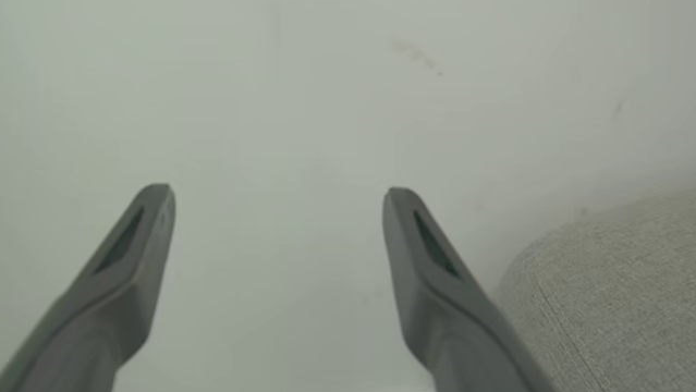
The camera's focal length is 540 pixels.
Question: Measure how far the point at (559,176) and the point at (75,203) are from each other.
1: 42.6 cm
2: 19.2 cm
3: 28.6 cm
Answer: 1

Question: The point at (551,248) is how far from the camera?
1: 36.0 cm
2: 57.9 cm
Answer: 1

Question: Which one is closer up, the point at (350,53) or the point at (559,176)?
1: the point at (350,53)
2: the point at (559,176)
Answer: 1

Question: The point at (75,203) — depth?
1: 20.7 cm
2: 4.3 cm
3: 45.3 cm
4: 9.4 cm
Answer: 3

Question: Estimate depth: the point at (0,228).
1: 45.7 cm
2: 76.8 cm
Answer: 1

